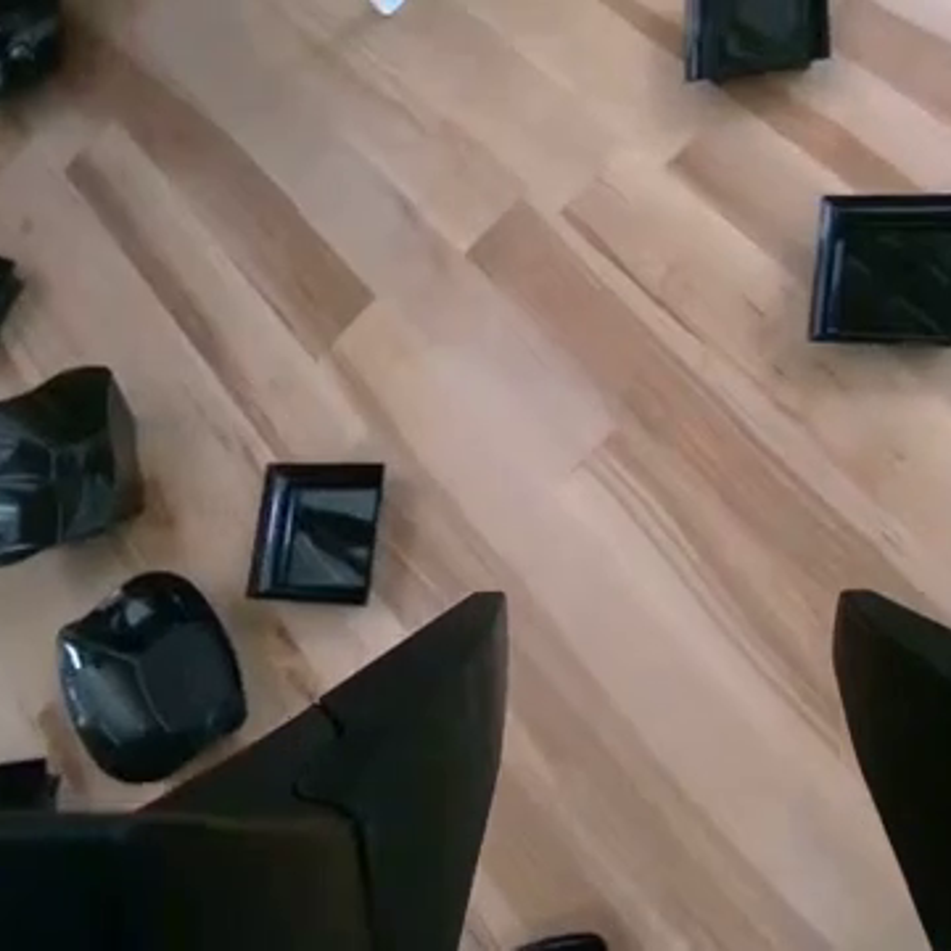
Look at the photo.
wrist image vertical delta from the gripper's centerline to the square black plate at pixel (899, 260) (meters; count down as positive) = -0.02
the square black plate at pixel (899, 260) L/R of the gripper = right
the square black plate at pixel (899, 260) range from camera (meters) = 0.33
